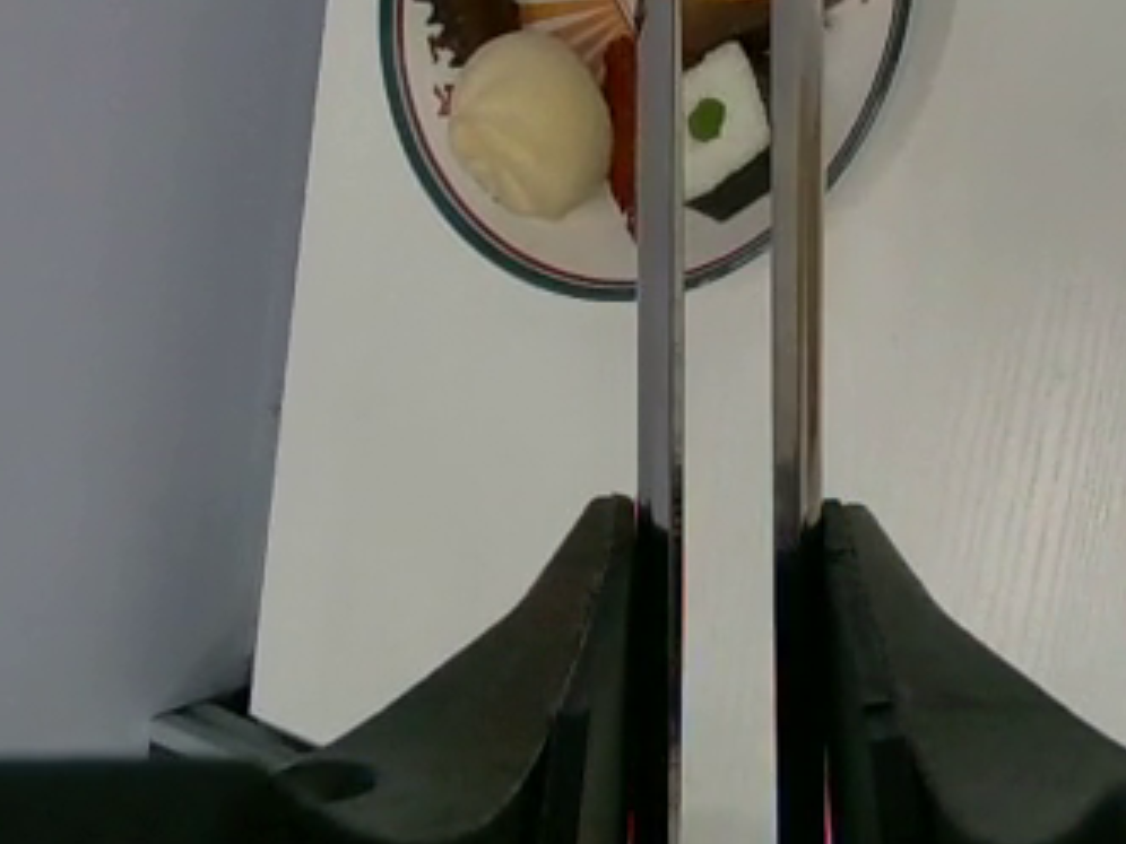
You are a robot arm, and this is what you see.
**I want to know how far the food @ x=527, y=127 is from the camera.
A) 15.9 inches B) 7.4 inches**
A) 15.9 inches

**How wide is the food @ x=527, y=127, for grasping purposes?
A) 1.3 inches B) 2.2 inches C) 0.8 inches**
B) 2.2 inches

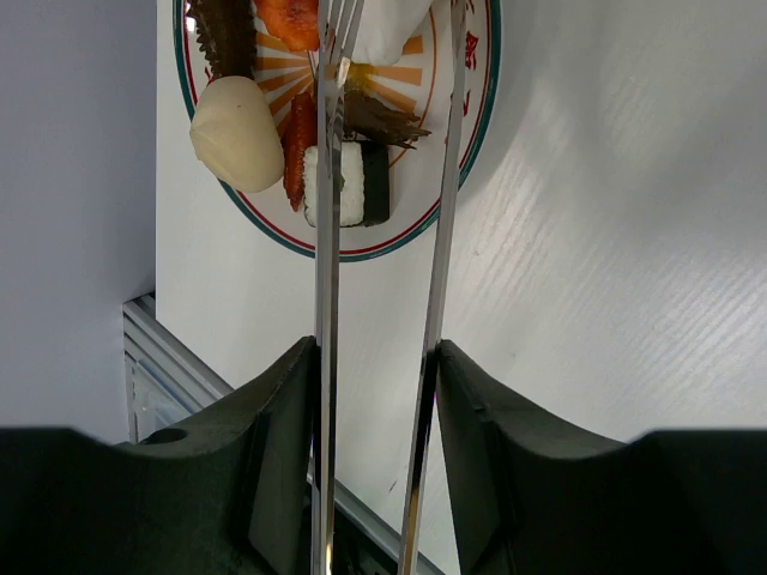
**I want to know how far the food @ x=235, y=140 is from the camera.
A) 8.9 inches B) 6.1 inches C) 4.2 inches**
A) 8.9 inches

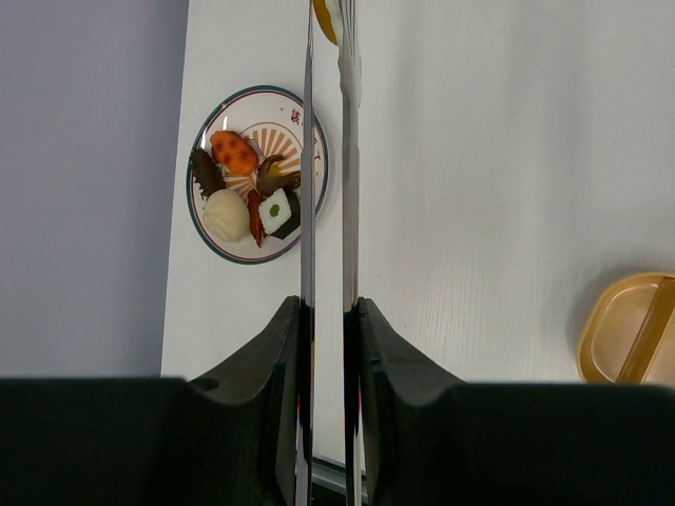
**I want to know how far the food @ x=226, y=218 is from the camera.
A) 17.2 inches B) 7.9 inches C) 37.7 inches D) 82.7 inches**
A) 17.2 inches

